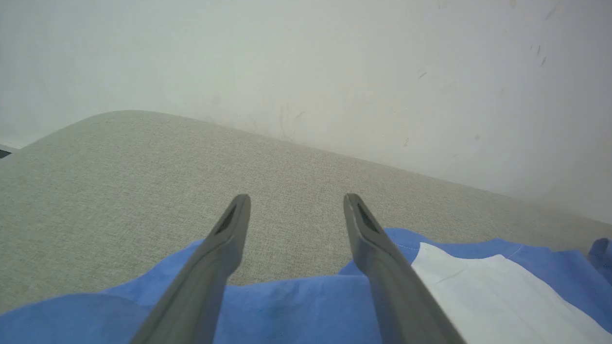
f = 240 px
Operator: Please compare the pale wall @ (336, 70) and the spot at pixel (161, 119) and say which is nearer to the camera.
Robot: The spot at pixel (161, 119)
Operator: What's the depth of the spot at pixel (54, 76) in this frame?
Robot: 20.8 inches
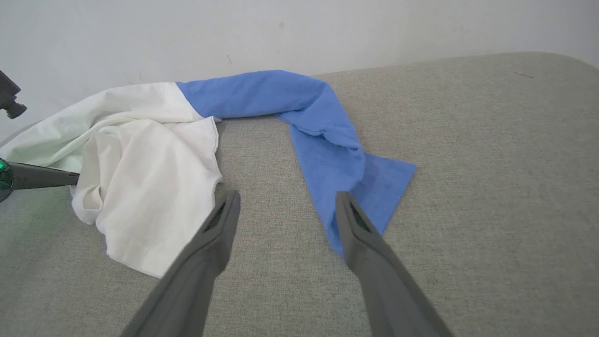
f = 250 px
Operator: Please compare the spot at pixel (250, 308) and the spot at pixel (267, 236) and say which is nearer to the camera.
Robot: The spot at pixel (250, 308)
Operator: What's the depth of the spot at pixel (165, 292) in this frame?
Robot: 2.4 inches
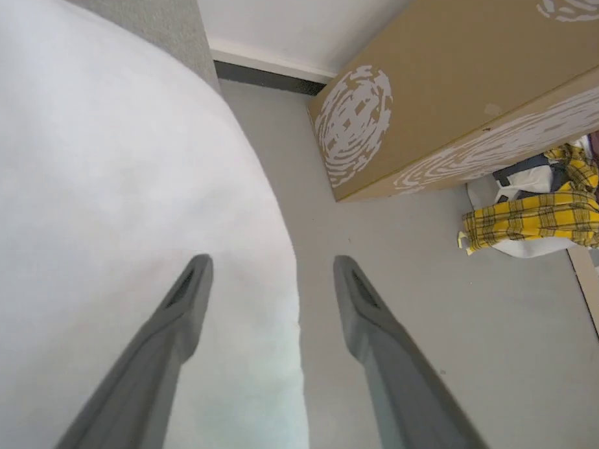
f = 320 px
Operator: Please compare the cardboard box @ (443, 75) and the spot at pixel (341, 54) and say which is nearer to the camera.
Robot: The cardboard box @ (443, 75)
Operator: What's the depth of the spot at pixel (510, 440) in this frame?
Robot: 35.4 inches
